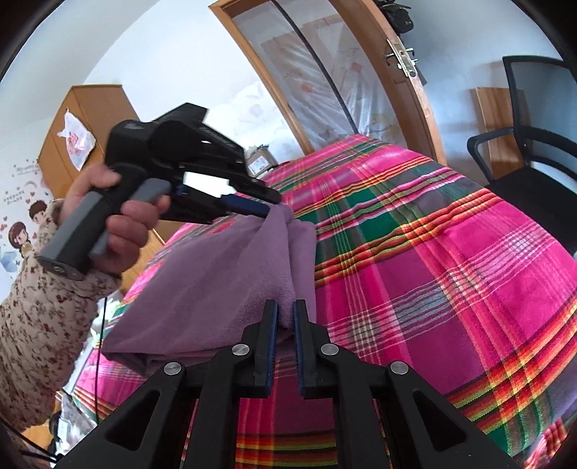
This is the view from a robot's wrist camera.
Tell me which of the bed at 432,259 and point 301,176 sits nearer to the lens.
The bed at 432,259
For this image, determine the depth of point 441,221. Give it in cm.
15.6 cm
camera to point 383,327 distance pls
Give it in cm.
11.9 cm
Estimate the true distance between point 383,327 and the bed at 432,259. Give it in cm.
6.3 cm
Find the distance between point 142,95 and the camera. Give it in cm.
114.9 cm
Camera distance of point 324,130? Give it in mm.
1589 mm
